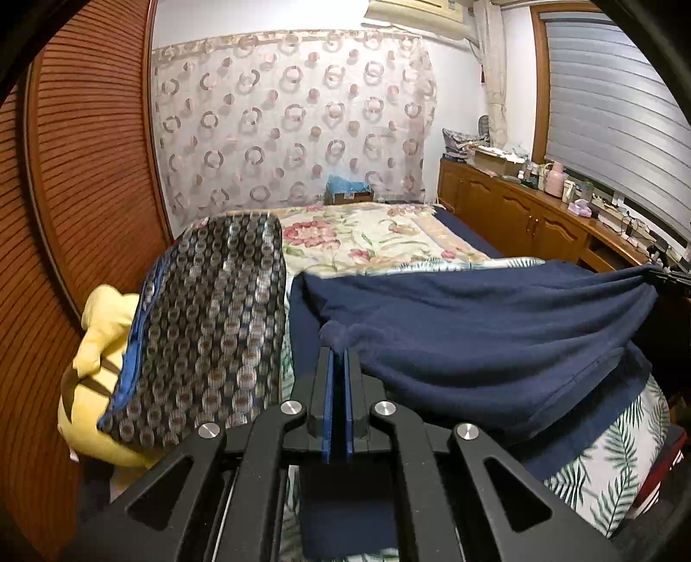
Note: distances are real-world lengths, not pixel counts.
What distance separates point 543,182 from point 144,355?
2.121 m

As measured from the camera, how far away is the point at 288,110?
1587 millimetres

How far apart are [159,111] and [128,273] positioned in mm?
1535

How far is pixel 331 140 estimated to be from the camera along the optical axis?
70.40 inches

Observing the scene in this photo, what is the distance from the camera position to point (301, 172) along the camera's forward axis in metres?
1.883

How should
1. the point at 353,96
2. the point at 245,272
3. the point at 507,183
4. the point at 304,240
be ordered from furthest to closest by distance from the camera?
the point at 353,96 > the point at 507,183 > the point at 304,240 > the point at 245,272

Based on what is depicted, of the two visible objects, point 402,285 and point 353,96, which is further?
point 353,96

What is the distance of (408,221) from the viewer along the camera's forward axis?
1.274 m

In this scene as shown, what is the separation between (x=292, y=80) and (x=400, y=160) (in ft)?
3.511

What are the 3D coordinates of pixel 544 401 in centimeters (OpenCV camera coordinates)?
(14.1, 7.5, 13.2)

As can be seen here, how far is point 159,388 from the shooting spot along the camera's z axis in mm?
169

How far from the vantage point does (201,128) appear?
1.501 metres

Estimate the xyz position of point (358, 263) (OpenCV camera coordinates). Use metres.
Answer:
(0.066, -0.094, 0.917)

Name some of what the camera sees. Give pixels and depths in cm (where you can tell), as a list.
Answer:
- yellow plush toy (102, 320)
- patterned pillow (216, 329): 21.3 cm
- navy garment (475, 329)

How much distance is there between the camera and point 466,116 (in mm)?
1816

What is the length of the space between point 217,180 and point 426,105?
69.26 inches

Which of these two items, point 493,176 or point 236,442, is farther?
point 493,176

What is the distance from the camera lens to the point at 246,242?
301 millimetres
